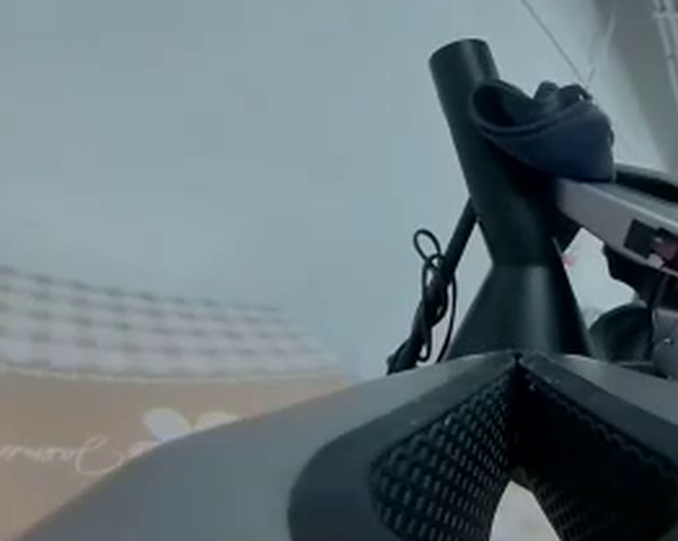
Input: Let me check the distance from the lamp at (490, 234) to point (345, 355).
[A] 126 cm
[B] 84 cm
[C] 56 cm
[D] 38 cm
Output: A
Input: Let me check the distance from point (676, 397) to point (270, 301).
[A] 168 cm
[B] 116 cm
Output: B
Input: Let me check the distance from point (441, 78) to point (464, 166).
[A] 3 cm
[B] 6 cm
Output: B
Input: Let me check the distance from point (379, 73) to point (674, 78).
[A] 186 cm
[B] 271 cm
Output: B
